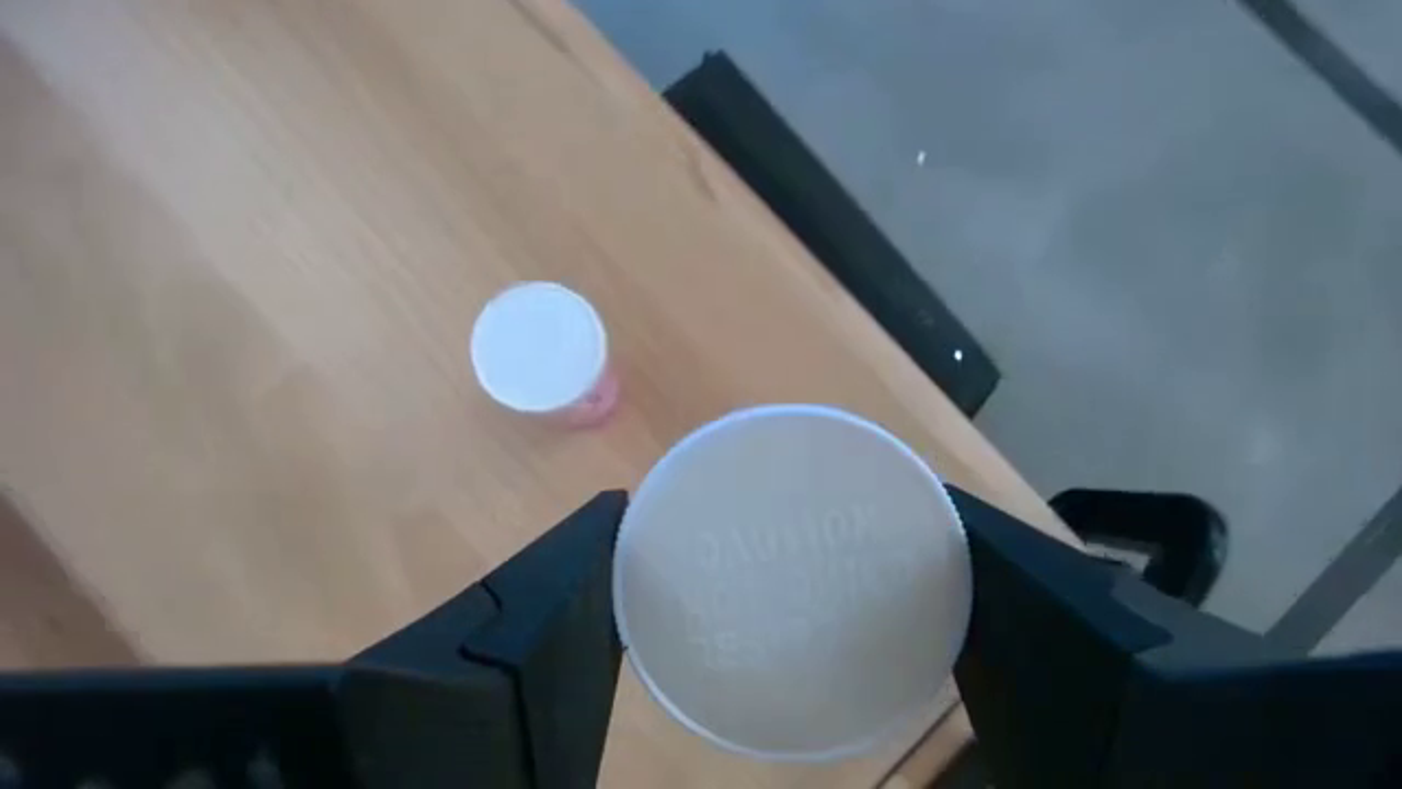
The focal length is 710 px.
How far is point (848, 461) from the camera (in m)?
0.09
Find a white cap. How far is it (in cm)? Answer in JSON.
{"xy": [794, 575], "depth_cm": 8.9}
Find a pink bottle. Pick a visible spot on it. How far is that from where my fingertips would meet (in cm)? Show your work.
Where the fingertips would meet: at (785, 516), depth ~ 10.9 cm
Pink bottle: at (539, 349), depth ~ 14.0 cm
Forward = object depth - fingertip depth = 14.0 - 10.9 = 3.1 cm
Right of the fingertips ~ -4.5 cm
Down from the fingertips ~ -2.8 cm
Distance = sqrt(forward**2 + right**2 + down**2) = sqrt(3.1**2 + (-4.5)**2 + (-2.8)**2) = 6.1 cm
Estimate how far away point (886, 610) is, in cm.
8.8
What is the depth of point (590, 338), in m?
0.14
